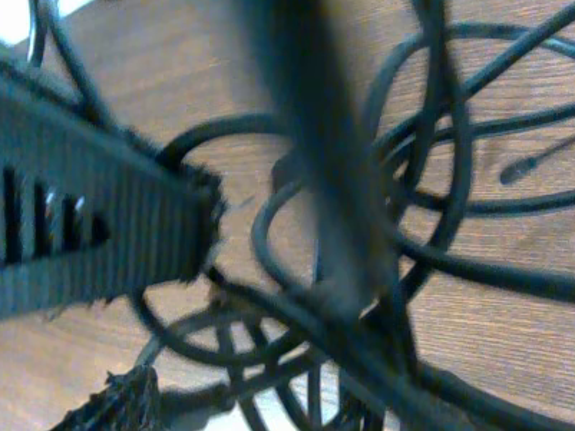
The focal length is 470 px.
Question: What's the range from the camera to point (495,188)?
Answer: Point (495,188) is at a depth of 254 mm.

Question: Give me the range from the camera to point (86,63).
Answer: The depth of point (86,63) is 598 mm.

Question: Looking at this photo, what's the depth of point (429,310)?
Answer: The camera sees point (429,310) at a depth of 264 mm.

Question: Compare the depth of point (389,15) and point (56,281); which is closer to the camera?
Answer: Between point (389,15) and point (56,281), the one more in the foreground is point (56,281).

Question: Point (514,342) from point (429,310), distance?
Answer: The 3D distance between point (514,342) and point (429,310) comes to 47 mm.

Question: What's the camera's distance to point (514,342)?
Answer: The estimated depth of point (514,342) from the camera is 234 mm.

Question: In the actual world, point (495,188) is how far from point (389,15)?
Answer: Taking depth into account, point (495,188) and point (389,15) are 147 mm apart.

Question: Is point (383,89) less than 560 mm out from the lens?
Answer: Yes

